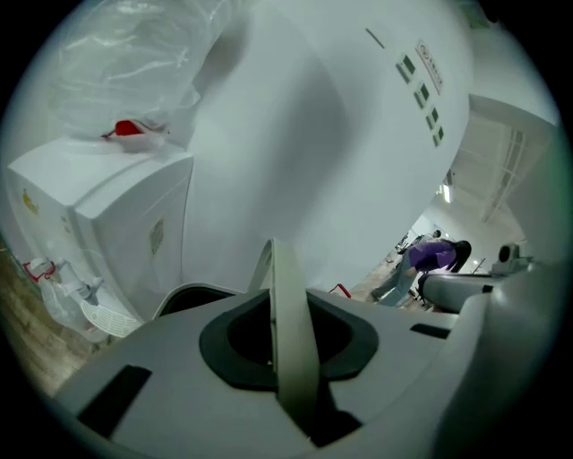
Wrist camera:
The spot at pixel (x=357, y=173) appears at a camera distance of 38.4cm.
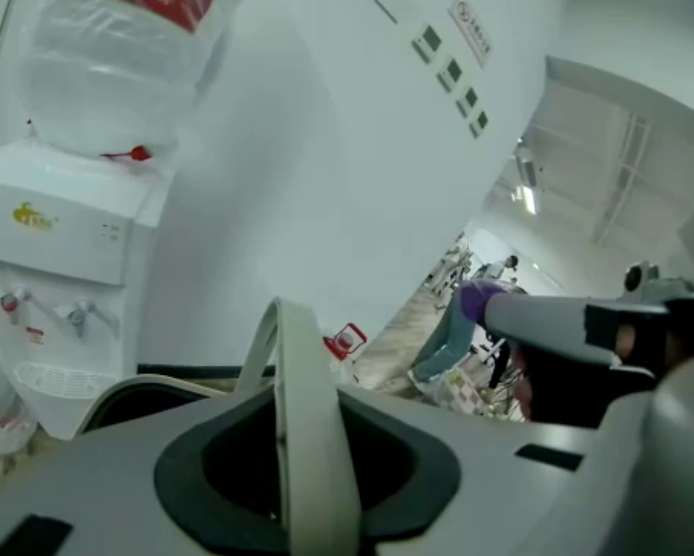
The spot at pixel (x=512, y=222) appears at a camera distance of 401.1cm.
